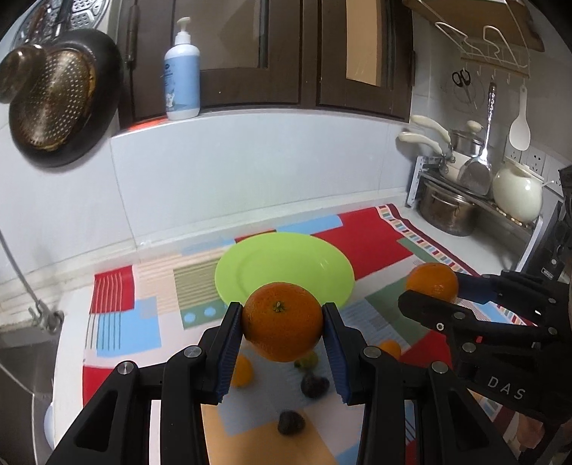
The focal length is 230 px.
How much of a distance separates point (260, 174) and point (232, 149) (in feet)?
0.24

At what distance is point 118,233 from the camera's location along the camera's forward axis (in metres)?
0.34

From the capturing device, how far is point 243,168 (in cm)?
40.3

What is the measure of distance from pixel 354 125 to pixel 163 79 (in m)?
0.40

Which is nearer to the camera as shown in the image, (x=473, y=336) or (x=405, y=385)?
(x=405, y=385)

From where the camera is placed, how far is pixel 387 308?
0.32m

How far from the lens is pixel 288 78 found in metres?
0.41

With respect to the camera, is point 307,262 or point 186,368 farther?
point 307,262

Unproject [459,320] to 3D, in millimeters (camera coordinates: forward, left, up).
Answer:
(92, -93, -45)

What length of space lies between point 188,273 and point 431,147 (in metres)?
0.64

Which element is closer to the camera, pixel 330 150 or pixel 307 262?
pixel 307 262

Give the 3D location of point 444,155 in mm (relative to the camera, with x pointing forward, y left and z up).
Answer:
(516, -440, 224)

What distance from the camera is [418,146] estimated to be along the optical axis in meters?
0.58

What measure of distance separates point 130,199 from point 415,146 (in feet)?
2.35

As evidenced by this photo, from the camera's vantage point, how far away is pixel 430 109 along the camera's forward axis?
53.5 cm

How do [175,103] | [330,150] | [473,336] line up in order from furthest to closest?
[330,150] → [175,103] → [473,336]

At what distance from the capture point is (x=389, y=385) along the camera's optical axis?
5.3cm

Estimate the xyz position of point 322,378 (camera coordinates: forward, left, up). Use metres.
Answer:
(0.207, -0.039, -0.152)

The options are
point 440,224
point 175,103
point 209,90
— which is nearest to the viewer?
point 175,103

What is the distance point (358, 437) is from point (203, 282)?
12.46 inches

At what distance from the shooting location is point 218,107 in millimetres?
385

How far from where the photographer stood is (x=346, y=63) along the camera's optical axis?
1.441 feet

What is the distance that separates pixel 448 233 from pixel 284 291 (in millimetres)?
619
